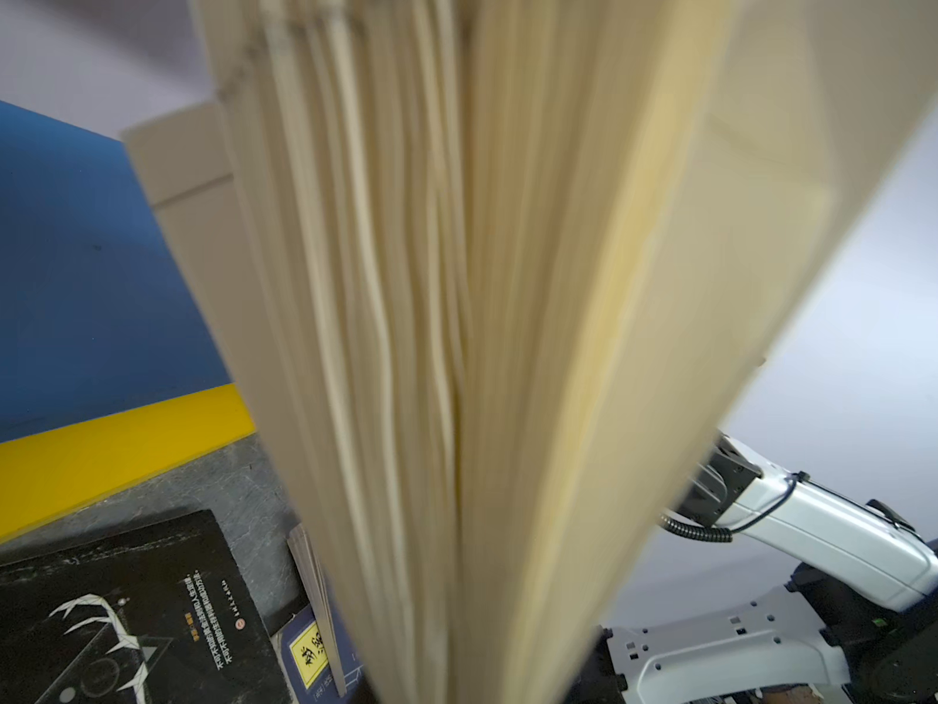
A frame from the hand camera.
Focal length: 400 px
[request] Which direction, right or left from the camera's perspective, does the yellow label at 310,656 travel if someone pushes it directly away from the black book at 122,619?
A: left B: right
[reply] B
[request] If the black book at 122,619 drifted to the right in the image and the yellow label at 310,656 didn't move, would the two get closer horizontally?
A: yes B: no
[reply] A
